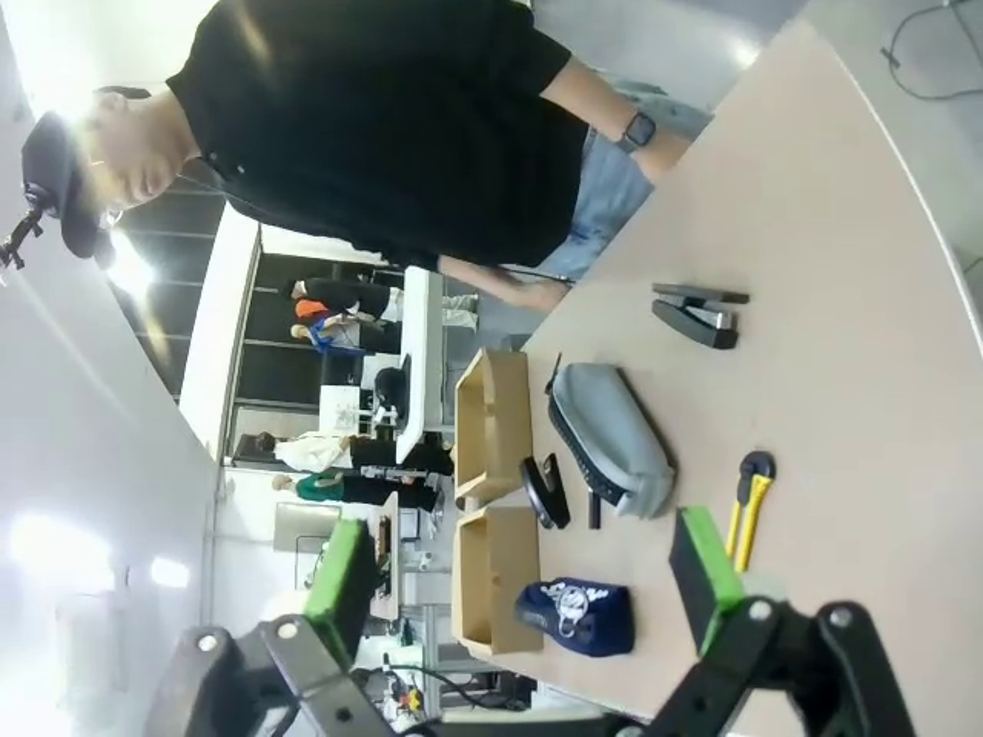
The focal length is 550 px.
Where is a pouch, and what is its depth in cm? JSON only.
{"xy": [610, 439], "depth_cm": 56.9}
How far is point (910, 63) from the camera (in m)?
0.946
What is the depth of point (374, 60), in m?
0.566
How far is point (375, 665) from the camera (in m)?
2.287
